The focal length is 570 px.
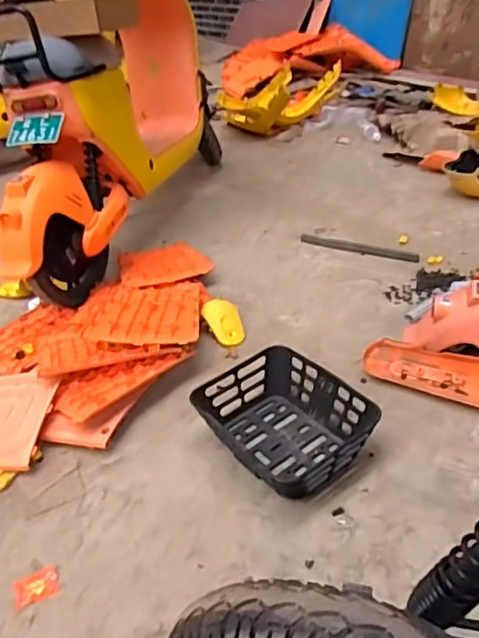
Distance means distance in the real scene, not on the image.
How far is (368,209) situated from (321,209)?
0.568ft

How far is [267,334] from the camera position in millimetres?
1508

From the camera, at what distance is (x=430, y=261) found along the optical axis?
1735 millimetres

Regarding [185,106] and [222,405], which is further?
[185,106]

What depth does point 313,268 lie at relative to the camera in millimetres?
1775

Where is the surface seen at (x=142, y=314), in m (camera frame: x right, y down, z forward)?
(-0.253, -0.011, 1.474)

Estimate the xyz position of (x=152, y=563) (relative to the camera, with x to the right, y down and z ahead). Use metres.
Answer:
(-0.152, 0.430, 1.007)

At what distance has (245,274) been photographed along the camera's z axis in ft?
5.786

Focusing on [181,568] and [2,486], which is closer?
[181,568]

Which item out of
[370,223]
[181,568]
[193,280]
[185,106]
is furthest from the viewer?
[185,106]

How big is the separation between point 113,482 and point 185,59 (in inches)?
68.07

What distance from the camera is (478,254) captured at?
5.834 feet

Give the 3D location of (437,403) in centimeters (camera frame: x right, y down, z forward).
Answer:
(44.4, 18.9, 128.1)

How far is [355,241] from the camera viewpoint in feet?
6.292

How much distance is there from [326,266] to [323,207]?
49.5 cm

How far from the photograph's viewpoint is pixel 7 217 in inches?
57.46

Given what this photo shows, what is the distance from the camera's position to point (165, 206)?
2.256 metres

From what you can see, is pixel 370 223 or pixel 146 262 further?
pixel 370 223

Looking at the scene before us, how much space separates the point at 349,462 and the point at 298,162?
1763mm

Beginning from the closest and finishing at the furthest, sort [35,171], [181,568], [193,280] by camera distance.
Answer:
[181,568], [35,171], [193,280]

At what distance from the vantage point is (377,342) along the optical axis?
138.5 cm

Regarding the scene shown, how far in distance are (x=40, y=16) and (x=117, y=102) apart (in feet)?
1.049

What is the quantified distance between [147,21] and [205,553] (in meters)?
1.892
